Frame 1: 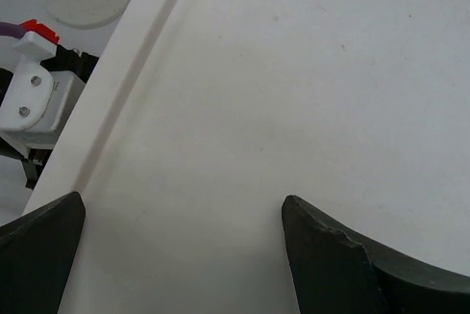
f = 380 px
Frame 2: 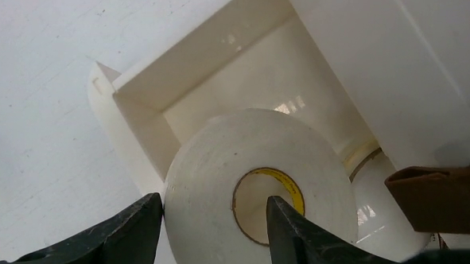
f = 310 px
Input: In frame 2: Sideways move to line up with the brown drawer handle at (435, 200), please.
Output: right by 7.0 centimeters
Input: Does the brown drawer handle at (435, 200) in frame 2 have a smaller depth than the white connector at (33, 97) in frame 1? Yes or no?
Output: yes
